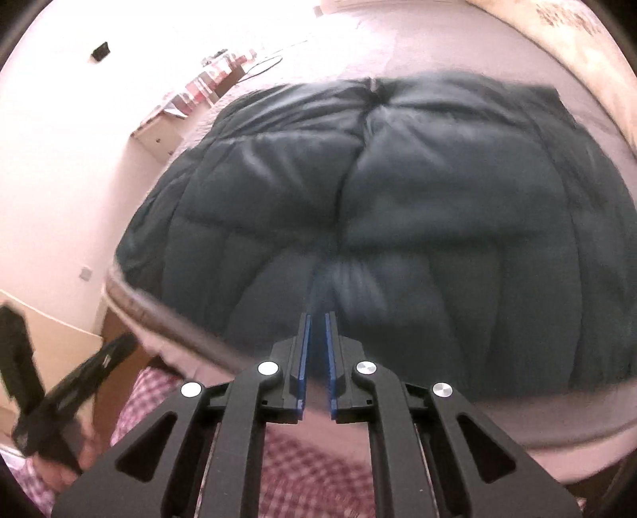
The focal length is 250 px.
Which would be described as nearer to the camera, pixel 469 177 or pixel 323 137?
pixel 469 177

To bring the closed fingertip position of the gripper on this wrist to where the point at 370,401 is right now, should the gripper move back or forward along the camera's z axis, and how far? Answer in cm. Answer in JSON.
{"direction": "back", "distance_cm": 6.3}

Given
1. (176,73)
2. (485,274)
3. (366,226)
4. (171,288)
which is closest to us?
(485,274)

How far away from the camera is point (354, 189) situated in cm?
15.5

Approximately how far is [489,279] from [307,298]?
10.6 centimetres

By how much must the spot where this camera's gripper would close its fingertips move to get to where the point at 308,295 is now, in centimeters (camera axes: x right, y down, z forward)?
(-0.6, -1.5, 1.7)

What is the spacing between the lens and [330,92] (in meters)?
0.219

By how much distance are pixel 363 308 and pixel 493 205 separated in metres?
0.096

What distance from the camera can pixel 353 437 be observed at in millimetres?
149

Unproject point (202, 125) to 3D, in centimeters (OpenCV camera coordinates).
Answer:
(-31.3, -36.9, 54.5)

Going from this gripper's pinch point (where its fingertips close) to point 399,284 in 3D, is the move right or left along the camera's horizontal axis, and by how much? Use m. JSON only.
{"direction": "right", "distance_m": 0.044}

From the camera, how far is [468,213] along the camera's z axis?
11.6 centimetres

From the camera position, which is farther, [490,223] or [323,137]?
[323,137]

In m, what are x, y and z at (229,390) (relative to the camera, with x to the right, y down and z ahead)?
(-0.028, 0.043, 0.068)

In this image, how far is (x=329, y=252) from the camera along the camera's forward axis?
0.160 meters

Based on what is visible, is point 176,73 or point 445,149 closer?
point 445,149

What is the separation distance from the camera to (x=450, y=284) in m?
0.117

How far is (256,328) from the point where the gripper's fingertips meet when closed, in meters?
0.048

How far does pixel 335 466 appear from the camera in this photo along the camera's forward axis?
142 mm

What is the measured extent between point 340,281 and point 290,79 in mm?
535

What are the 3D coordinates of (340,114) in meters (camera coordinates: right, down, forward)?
(0.022, -0.134, 0.196)

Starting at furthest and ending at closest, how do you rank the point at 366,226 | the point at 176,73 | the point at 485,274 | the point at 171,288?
the point at 176,73 > the point at 171,288 > the point at 366,226 > the point at 485,274

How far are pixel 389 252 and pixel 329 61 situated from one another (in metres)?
0.560

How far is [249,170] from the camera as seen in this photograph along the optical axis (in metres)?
0.183

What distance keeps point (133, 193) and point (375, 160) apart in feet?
5.917

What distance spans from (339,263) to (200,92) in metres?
1.618

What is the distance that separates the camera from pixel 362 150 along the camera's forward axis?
16.9cm
